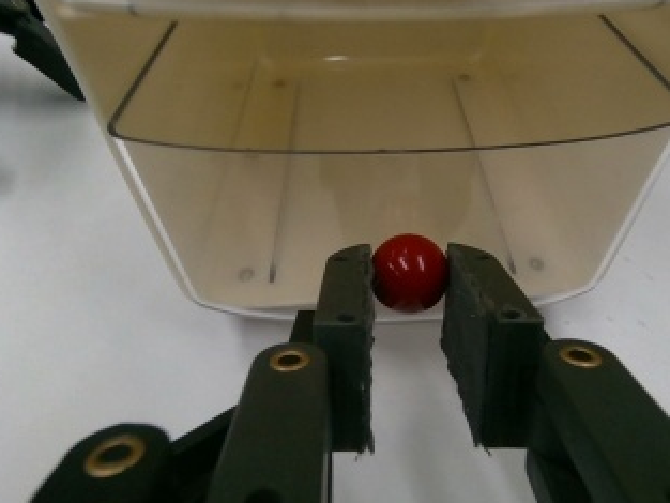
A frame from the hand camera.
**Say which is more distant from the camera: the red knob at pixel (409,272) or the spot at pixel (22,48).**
The spot at pixel (22,48).

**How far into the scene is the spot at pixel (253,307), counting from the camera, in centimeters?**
15.0 centimeters.

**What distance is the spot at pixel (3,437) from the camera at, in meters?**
0.141 meters.

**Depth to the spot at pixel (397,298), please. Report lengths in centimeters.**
10.0 centimeters.

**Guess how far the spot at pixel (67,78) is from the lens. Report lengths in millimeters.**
261 millimeters.

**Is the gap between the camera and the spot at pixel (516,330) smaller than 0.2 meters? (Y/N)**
Y.

